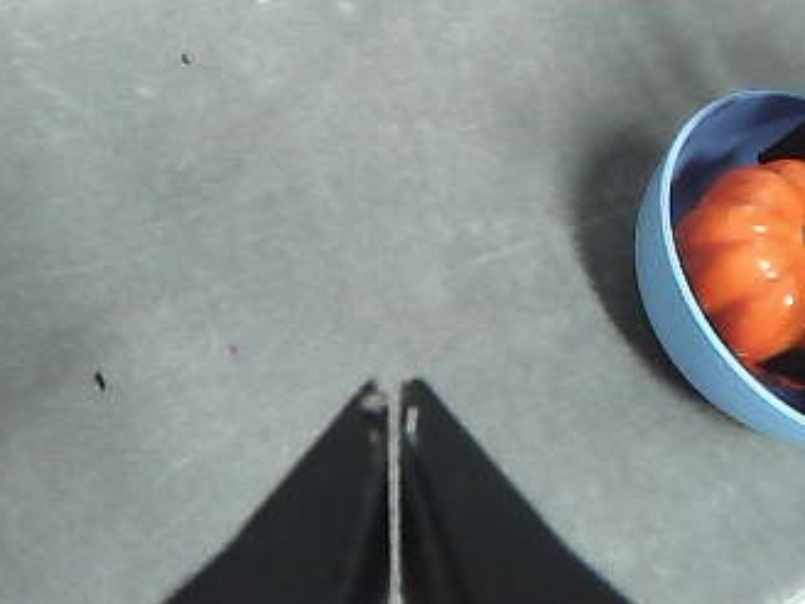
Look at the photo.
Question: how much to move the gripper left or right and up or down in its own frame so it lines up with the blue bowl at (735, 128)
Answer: 13.0 centimetres right, 7.3 centimetres down

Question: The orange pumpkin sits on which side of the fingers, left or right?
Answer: Right

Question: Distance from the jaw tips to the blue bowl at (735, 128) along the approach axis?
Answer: About 30.4 centimetres

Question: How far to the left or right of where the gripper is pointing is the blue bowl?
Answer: 13.0 centimetres right

